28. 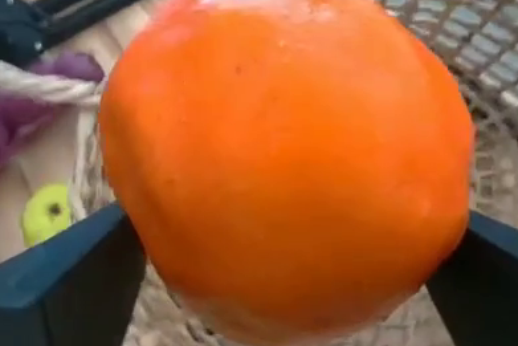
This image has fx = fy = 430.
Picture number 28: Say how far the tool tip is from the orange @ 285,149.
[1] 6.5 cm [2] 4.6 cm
[2]

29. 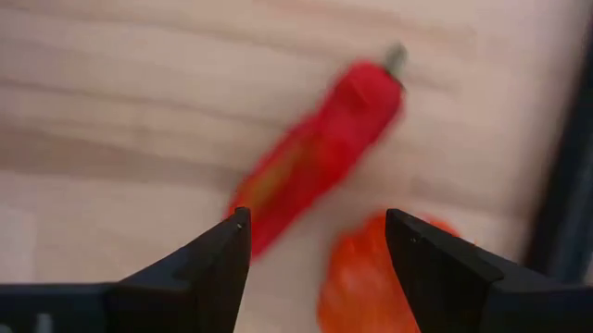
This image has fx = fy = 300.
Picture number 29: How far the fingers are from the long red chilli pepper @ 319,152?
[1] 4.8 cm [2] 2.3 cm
[1]

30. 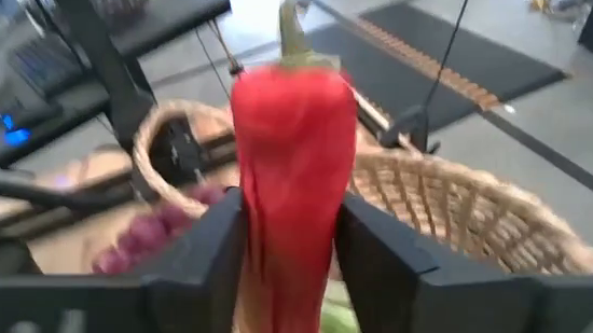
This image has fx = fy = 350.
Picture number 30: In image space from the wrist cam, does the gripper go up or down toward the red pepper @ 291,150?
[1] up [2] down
[1]

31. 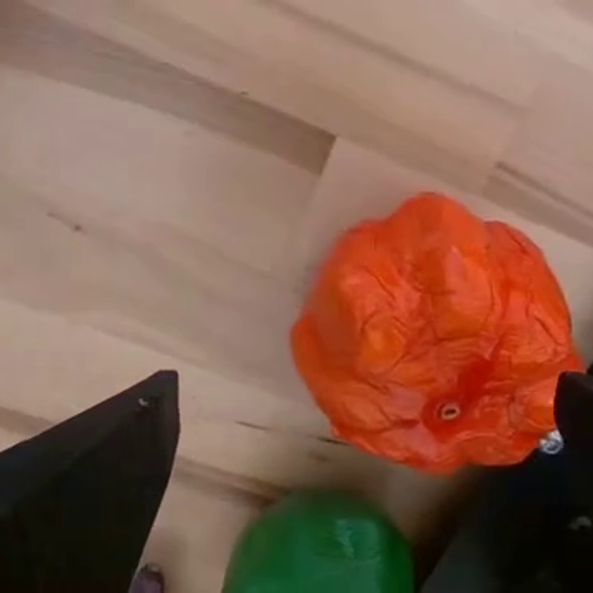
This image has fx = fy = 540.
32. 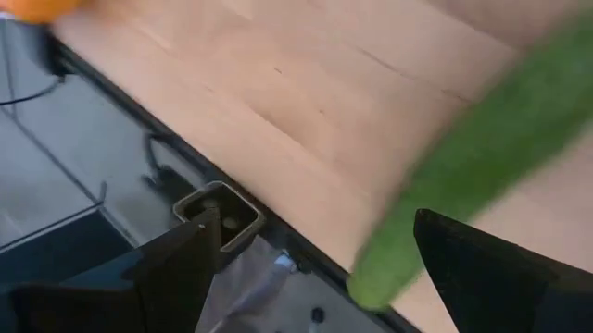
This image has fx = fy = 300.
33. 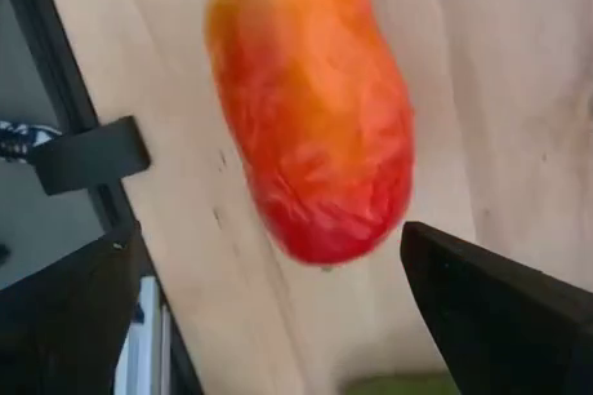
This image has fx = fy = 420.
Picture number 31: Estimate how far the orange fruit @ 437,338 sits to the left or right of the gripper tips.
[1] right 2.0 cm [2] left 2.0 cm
[1]

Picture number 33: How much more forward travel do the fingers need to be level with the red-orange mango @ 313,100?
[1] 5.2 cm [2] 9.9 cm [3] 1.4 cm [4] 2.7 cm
[4]

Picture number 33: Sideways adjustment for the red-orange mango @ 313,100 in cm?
Right 1.2 cm.

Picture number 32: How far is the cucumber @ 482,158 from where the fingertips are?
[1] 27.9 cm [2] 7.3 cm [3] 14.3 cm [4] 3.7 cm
[2]

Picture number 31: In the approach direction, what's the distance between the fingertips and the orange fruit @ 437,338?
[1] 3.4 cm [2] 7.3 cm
[1]

